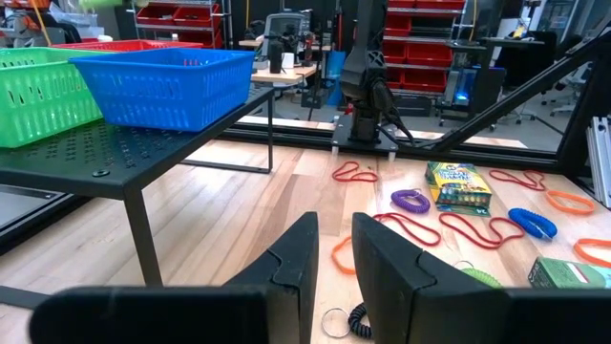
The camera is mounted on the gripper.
Input: How far off is the blue basket at (164, 89) from the fingertips in each gripper direction? No need to be exact. Say it as you would aloud.
Output: Left: twelve centimetres / up: four centimetres / forward: fifteen centimetres
Input: depth from camera for the green basket at (48, 101)
No need to be exact. Say it as you would aloud.
Output: Twenty-four centimetres
Input: State the distance between the gripper fingertips and the box at (461, 192). No need to be exact. Say it as you would aloud.
Output: Thirty-eight centimetres
Input: What's the left-right and up-down distance between where the gripper is pointing and the green basket at (48, 101)? No need to be exact. Say it as you would aloud.
Output: Left: twenty-one centimetres / up: three centimetres
